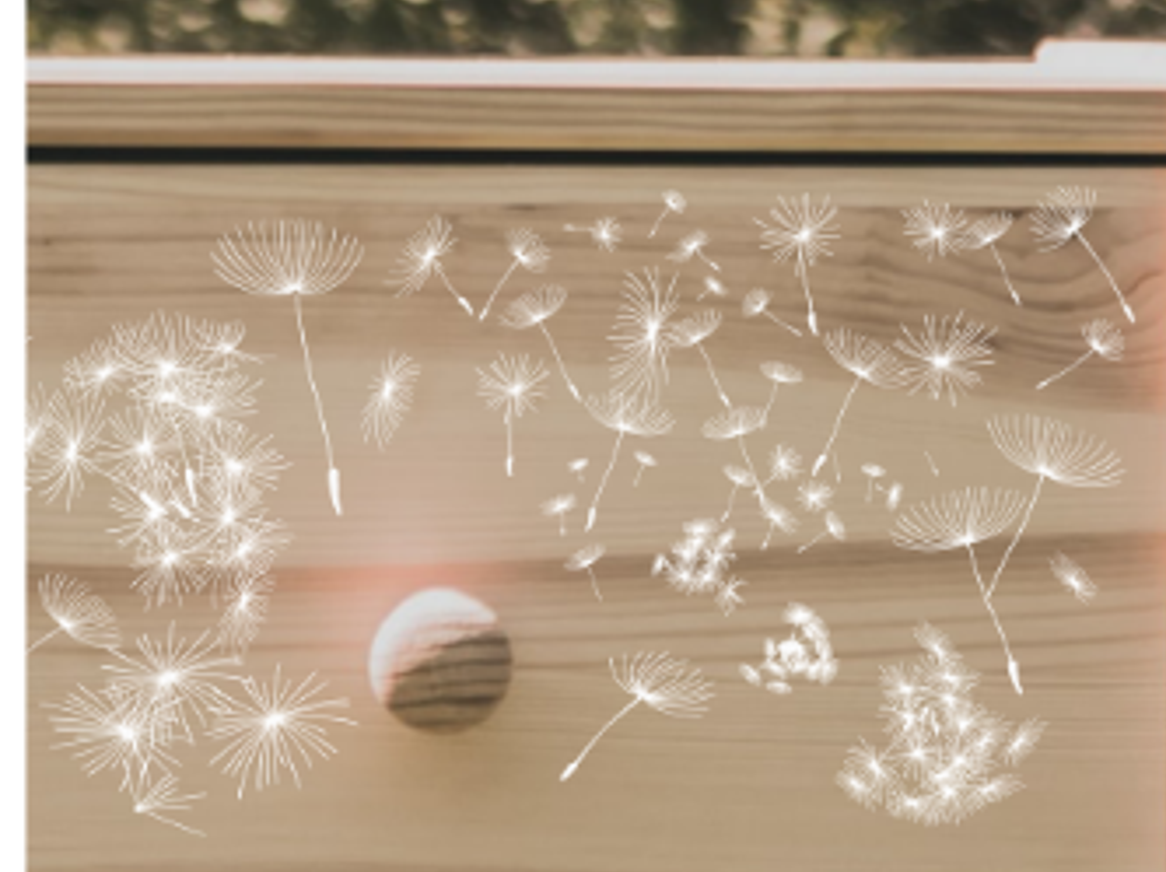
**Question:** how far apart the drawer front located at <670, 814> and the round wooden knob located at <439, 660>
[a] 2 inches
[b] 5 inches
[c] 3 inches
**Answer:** a

